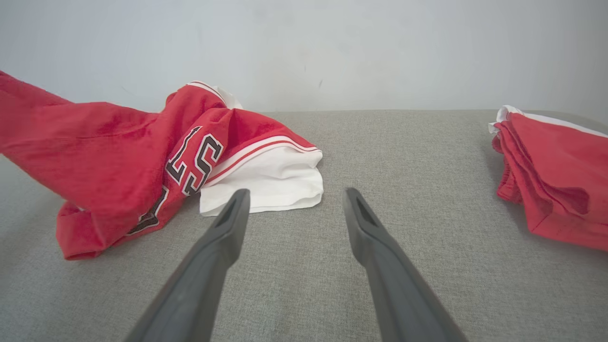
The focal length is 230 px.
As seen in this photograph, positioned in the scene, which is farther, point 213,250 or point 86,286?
point 86,286

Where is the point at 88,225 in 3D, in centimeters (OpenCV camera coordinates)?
(-20.6, 3.5, 21.2)

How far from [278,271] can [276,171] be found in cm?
10.8

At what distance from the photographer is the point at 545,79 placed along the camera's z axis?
43.5 centimetres

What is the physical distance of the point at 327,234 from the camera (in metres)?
0.21

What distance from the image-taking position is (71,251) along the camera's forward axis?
8.18 inches

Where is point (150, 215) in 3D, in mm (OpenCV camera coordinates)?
(-157, 27, 233)

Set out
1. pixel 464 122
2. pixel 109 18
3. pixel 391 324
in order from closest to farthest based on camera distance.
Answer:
pixel 391 324
pixel 464 122
pixel 109 18

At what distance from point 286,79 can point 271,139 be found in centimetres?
36.0

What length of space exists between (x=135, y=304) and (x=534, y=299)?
311 millimetres

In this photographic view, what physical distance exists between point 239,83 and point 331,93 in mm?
231

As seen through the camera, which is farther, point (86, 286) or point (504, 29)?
point (504, 29)

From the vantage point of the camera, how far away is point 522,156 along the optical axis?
0.21 meters

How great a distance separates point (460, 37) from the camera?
1.399ft

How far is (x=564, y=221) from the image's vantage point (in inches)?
6.47

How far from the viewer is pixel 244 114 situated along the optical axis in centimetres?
25.9

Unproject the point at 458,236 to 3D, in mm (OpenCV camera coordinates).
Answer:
(132, 41, 197)

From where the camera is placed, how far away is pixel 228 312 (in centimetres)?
17.8

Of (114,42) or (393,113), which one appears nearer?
(393,113)

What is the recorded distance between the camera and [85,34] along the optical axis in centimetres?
56.7

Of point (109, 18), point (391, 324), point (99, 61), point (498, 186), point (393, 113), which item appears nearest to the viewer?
point (391, 324)

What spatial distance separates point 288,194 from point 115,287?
0.18m

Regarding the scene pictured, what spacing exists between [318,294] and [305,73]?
49.6cm
